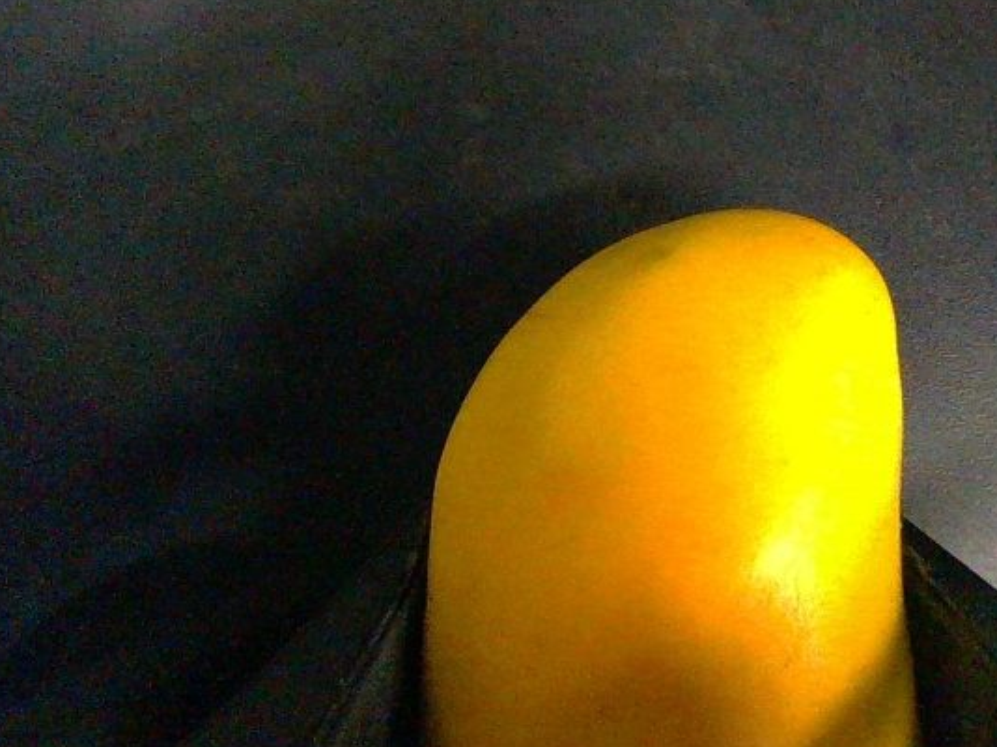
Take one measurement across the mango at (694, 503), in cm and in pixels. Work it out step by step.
Actual span ~ 5.0 cm
Opposite edges: (434, 503), (900, 503)
Apparent span = 900 - 434 = 466 px
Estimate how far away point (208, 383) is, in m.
0.140
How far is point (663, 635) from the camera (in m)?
0.065
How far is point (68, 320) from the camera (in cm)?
14.4
